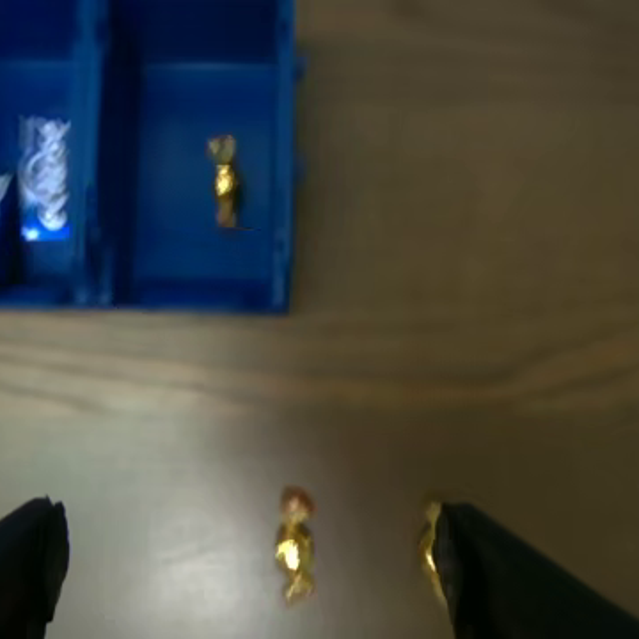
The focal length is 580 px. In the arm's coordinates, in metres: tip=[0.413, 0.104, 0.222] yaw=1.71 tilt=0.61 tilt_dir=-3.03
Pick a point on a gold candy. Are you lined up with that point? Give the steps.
Gold candy: at (293, 538)
Where the gripper would land if lowered vertically: (251, 425)
Offset right in the image ≈ 0.026 m
Offset up in the image ≈ -0.062 m
Image right, in the arm's axes = (cos(yaw), sin(yaw)) = (cos(1.71), sin(1.71)) = (-0.139, 0.990)
Image up, in the arm's axes = (-sin(yaw), cos(yaw)) = (-0.990, -0.139)
Move = offset right * image right + offset up * image up = 0.026 * (-0.139, 0.990) + (-0.062) * (-0.990, -0.139) = (0.058, 0.034) m
New position = tip + move = (0.413, 0.104) + (0.058, 0.034) = (0.471, 0.138) m
Distance to move = sqrt(0.058^2 + 0.034^2) = 0.067 m
Lined up (within 0.02 m)? 0.067 >= 0.02, so no
